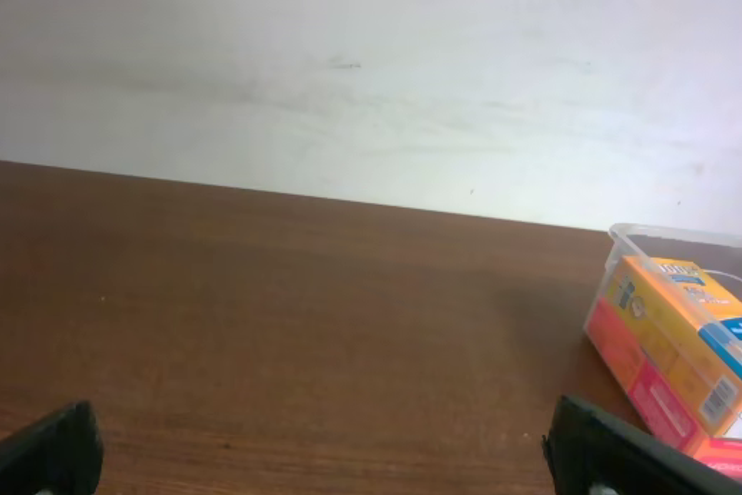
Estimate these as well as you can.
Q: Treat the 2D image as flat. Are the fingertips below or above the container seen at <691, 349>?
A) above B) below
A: B)
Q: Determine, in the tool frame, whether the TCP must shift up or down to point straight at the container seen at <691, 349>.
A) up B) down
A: B)
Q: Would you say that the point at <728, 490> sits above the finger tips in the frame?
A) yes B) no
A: B)
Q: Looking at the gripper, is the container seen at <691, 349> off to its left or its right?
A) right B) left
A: A)
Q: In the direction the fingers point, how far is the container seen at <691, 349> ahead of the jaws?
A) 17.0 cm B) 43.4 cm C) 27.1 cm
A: A)
